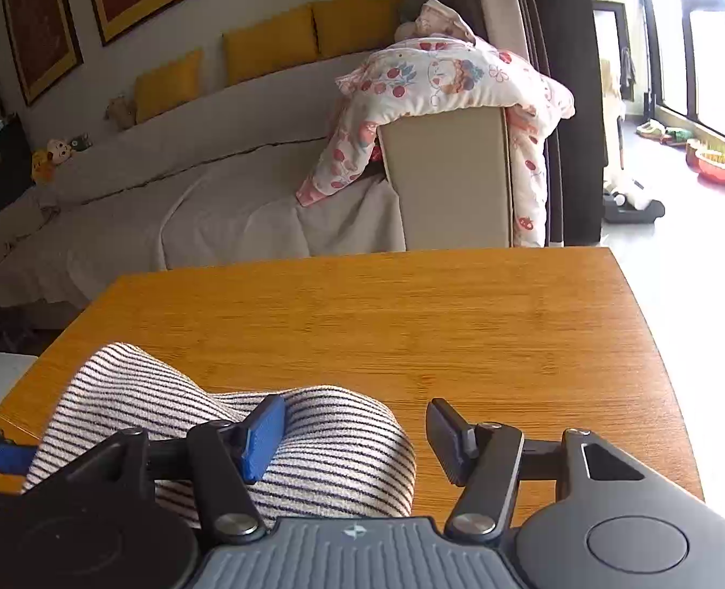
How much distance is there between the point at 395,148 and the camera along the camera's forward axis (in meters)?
0.705

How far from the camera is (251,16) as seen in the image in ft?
4.321

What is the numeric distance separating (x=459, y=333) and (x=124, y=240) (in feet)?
3.526

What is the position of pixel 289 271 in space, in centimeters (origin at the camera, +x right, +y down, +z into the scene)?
(-7.1, -2.3, 38.6)

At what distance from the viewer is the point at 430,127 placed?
26.25 inches

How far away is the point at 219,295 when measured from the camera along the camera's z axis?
1.236 feet

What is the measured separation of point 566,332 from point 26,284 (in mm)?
1892

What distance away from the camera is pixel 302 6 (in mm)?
1255

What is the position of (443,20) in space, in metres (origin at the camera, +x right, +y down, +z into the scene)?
(0.172, -0.578, 0.694)

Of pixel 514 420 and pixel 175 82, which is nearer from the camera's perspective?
pixel 514 420

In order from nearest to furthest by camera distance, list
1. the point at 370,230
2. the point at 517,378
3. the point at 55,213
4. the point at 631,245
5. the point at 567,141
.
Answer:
the point at 517,378 → the point at 370,230 → the point at 567,141 → the point at 631,245 → the point at 55,213

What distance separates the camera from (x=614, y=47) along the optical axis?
2.535 metres

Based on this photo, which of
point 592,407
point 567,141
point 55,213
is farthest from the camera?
point 55,213

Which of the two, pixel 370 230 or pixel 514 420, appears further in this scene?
pixel 370 230

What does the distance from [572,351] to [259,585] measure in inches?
9.27

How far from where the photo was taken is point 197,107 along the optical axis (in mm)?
1430

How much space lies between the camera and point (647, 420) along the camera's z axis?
0.171m

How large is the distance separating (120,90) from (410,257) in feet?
6.672

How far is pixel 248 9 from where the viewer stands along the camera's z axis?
4.277ft

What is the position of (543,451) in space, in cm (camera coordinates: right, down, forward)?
(4.3, 3.7, 8.4)

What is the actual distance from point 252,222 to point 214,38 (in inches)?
45.11

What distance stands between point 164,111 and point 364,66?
1282mm

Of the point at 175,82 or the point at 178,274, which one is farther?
the point at 175,82
